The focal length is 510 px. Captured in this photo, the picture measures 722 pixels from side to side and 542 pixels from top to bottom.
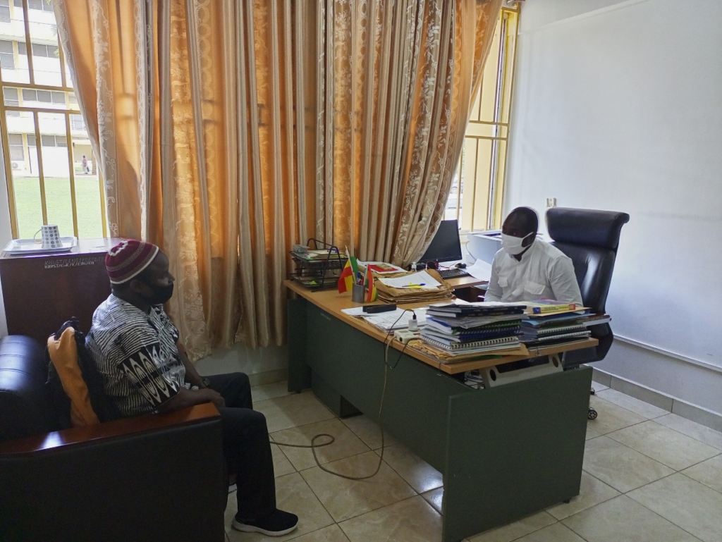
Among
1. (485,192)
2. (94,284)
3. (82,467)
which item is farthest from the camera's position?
(485,192)

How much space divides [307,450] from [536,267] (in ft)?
4.83

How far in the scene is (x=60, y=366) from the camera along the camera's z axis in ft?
5.07

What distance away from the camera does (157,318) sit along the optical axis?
186 cm

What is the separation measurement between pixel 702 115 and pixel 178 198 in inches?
112

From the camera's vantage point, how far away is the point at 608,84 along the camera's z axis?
3254 mm

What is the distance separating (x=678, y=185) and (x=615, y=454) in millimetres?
1524

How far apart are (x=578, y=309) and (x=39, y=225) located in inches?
102

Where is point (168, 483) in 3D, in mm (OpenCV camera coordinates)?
(-581, 644, 1548)

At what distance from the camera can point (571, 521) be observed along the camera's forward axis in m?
2.01

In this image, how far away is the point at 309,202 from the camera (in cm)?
315

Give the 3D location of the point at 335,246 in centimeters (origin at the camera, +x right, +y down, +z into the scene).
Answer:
(-16, -16, 326)

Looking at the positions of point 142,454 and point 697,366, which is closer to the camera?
point 142,454

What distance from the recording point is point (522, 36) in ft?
12.6

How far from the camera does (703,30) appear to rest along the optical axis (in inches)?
107

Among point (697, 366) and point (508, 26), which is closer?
point (697, 366)

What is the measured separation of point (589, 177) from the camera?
11.2ft

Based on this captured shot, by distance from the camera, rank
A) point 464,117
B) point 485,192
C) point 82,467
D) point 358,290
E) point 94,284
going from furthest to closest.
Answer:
point 485,192
point 464,117
point 358,290
point 94,284
point 82,467

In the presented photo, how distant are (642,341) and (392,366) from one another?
5.88 feet

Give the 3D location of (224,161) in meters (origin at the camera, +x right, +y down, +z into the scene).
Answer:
(-0.74, -0.60, 2.79)

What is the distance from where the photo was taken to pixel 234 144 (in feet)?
9.07

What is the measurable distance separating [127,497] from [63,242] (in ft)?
4.46

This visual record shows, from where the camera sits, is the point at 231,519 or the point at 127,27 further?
the point at 127,27
